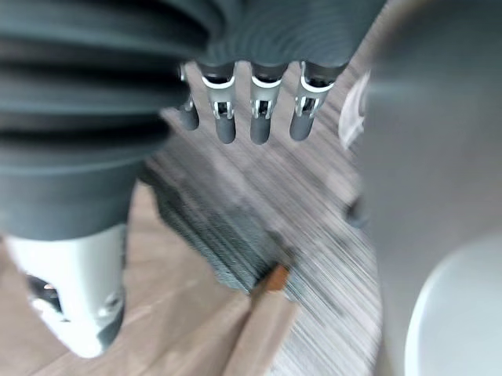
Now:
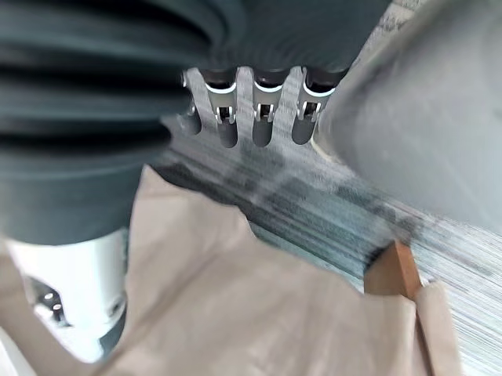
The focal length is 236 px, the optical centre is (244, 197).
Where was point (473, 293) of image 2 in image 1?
[329, 329]
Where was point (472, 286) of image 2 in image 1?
[329, 322]
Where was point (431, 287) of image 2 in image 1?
[279, 298]
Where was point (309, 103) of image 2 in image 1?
on the gripper
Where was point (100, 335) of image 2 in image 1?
on the gripper
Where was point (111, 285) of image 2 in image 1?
on the gripper
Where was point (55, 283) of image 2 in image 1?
on the gripper
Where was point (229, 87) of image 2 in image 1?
on the gripper
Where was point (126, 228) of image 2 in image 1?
on the gripper
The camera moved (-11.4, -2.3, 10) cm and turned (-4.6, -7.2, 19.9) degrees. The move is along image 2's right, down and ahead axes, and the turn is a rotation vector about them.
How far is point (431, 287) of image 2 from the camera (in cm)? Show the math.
Same point in image 1: (279, 298)
Lens distortion: small
Without the rotation = (279, 298) rotated by (4.6, 7.2, -19.9) degrees = (338, 257)
Parallax in x = 338 - 431 = -93 px
Pixels from centre = 338 - 244 = 94 px
Depth = (focal length * move right - pixels from centre * move ahead) / parallax = (236 * (-11.4) - 94 * 10) / (-93) = (-2690.4 - 940) / (-93) = -3630.4 / (-93) = 39.0 cm
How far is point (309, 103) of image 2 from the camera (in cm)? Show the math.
Same point in image 1: it moves with the camera, so can't triangulate
Depth ≈ 12.8 cm
